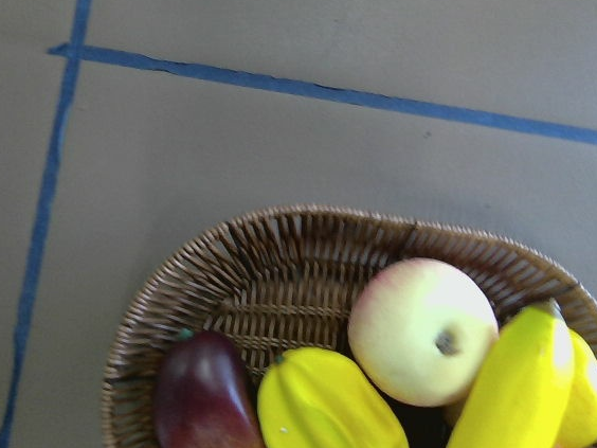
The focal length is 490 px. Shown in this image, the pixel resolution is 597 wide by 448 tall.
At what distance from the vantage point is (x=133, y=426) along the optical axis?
0.285 metres

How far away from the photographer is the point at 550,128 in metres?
0.341

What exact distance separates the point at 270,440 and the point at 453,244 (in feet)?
0.504

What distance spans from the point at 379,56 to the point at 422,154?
7.3 cm

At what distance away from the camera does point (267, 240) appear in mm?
297

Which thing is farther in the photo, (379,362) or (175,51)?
(175,51)

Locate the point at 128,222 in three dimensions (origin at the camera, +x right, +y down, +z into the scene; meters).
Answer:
(-0.113, -0.001, 0.325)

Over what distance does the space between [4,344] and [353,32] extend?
31.1 centimetres

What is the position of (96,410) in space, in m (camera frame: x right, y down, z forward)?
(-0.132, 0.122, 0.320)

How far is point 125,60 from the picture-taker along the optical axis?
32.7 centimetres

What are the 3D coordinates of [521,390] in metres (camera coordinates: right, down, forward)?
(0.103, 0.077, 0.225)

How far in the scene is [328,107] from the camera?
0.334 meters

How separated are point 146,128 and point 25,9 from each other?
0.113 meters

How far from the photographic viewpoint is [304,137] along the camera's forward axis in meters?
0.332

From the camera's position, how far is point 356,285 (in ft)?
1.028

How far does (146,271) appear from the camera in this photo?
0.324 metres

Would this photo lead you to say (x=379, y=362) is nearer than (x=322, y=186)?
Yes

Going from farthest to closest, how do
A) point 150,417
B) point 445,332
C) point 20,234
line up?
point 20,234 > point 150,417 > point 445,332

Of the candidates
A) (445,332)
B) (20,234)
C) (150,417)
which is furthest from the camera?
(20,234)

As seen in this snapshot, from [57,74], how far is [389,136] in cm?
22.5

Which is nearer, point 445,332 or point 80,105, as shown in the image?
point 445,332

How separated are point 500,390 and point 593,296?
15.8 centimetres

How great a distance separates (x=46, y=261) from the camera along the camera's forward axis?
0.321 m
